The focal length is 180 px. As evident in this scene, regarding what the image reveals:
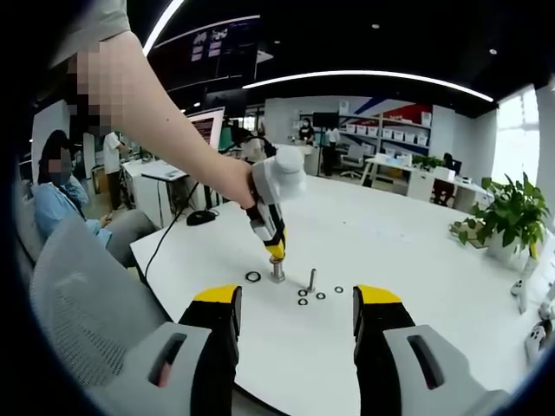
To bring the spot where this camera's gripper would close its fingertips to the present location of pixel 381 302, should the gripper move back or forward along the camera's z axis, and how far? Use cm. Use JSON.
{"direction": "back", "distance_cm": 4.8}

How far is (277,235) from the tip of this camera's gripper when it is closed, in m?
0.19

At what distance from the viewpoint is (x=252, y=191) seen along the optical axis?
266mm

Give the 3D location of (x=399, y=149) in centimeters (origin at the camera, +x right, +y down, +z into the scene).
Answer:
(304.7, -162.0, 442.1)

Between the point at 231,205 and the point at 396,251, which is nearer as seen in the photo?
the point at 396,251

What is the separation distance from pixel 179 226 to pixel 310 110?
5.91 metres

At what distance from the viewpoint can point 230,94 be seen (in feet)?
5.40

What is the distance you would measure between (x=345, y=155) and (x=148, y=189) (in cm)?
488.8

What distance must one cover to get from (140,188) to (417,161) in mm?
4210

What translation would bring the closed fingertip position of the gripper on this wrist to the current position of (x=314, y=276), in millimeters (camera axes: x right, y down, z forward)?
(31, 83, 208)

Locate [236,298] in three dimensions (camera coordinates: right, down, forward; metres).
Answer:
(-0.031, 0.051, 0.087)

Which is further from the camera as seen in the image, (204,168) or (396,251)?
(396,251)

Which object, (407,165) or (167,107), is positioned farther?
(407,165)

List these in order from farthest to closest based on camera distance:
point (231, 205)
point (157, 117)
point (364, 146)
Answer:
1. point (364, 146)
2. point (231, 205)
3. point (157, 117)

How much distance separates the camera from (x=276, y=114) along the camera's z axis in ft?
19.30

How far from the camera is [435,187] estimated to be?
9.590 ft

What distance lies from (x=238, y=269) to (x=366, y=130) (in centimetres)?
552.9

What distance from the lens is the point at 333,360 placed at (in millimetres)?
202

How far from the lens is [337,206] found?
2.635 feet

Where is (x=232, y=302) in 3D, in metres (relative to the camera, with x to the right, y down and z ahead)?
(-0.031, 0.050, 0.082)

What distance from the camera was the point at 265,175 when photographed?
0.24 meters

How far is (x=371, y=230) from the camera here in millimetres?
604

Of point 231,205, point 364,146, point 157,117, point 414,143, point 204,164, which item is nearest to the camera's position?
point 157,117

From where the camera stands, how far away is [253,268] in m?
0.41

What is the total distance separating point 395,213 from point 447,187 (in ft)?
11.48

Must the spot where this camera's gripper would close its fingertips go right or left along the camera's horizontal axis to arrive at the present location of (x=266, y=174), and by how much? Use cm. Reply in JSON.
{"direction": "left", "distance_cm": 4.7}

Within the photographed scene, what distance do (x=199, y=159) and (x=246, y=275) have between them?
0.913 feet
